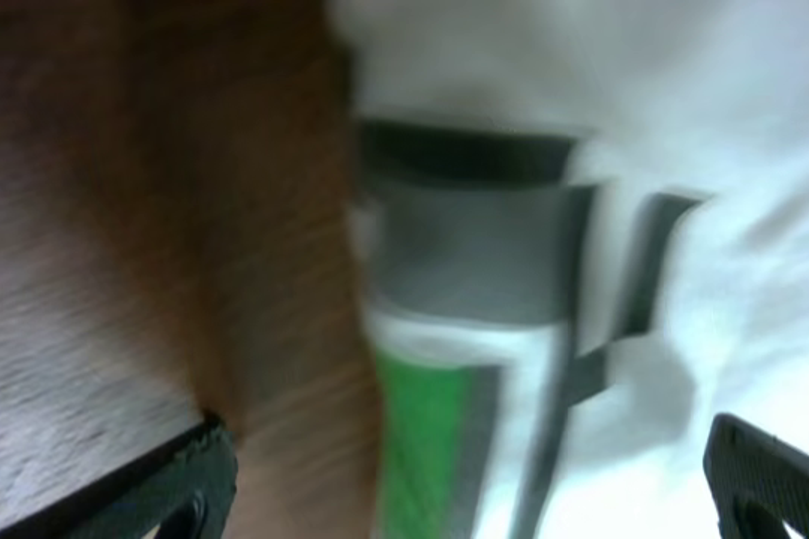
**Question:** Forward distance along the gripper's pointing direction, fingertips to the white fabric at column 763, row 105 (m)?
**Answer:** 0.045

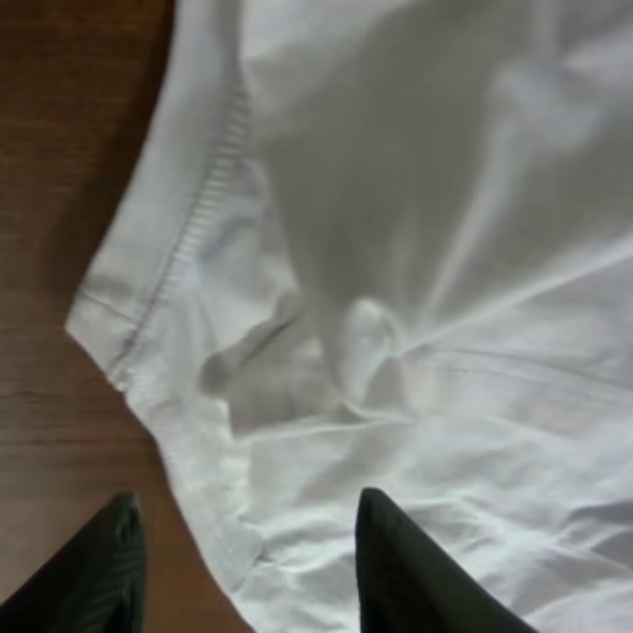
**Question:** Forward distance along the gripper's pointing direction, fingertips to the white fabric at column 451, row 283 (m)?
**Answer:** 0.082

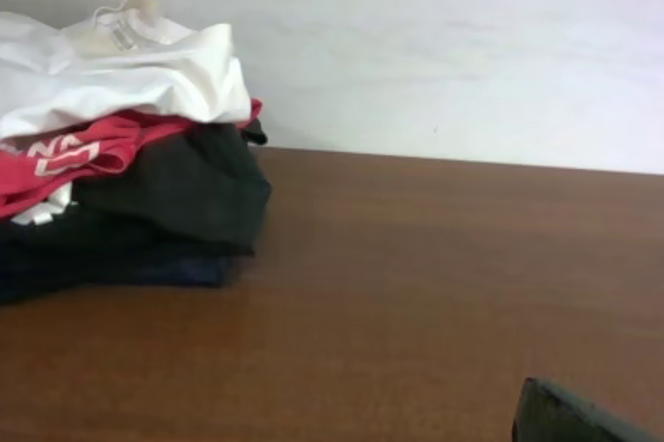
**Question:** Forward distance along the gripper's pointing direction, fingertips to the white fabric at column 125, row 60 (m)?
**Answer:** 0.331

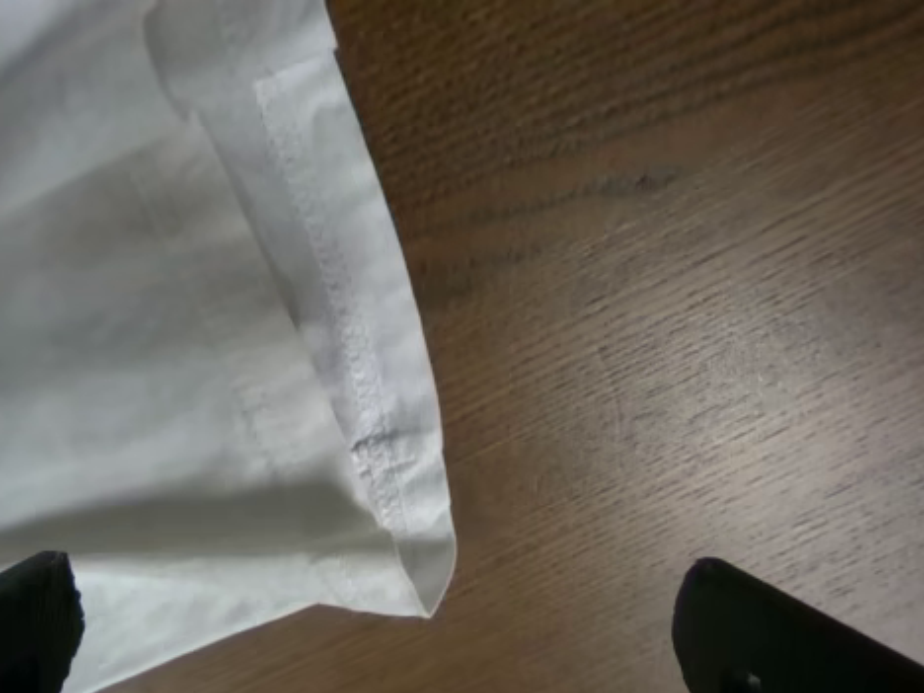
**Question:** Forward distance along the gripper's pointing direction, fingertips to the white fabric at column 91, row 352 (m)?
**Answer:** 0.069

